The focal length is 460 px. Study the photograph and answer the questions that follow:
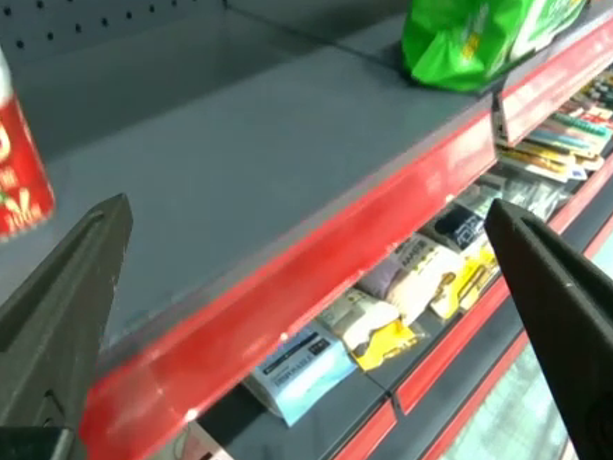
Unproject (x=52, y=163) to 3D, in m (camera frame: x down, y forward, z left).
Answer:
(-0.041, 0.272, 0.156)

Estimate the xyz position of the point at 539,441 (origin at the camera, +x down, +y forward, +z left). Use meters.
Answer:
(0.483, 1.081, -0.529)

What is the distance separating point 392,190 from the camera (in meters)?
0.268

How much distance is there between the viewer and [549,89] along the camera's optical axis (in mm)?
375

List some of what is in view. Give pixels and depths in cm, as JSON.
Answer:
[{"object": "red shelf lip", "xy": [362, 240], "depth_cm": 25.6}, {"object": "grey top shelf", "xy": [248, 156], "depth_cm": 27.5}]

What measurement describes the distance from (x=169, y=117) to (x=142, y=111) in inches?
0.87

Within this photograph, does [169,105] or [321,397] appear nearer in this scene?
[169,105]

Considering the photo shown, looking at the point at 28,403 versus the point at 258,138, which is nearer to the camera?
the point at 28,403

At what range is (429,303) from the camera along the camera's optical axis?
697 millimetres

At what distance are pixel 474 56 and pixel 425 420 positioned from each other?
0.828 meters

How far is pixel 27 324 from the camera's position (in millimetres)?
79

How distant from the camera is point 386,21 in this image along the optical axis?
0.444 m

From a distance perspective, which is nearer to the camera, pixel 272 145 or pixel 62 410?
pixel 62 410

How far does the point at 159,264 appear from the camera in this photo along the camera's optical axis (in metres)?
0.210

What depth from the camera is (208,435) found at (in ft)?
1.689

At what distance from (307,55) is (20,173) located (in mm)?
254

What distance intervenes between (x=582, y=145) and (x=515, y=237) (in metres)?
1.028

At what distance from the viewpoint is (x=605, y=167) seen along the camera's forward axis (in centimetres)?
99.2
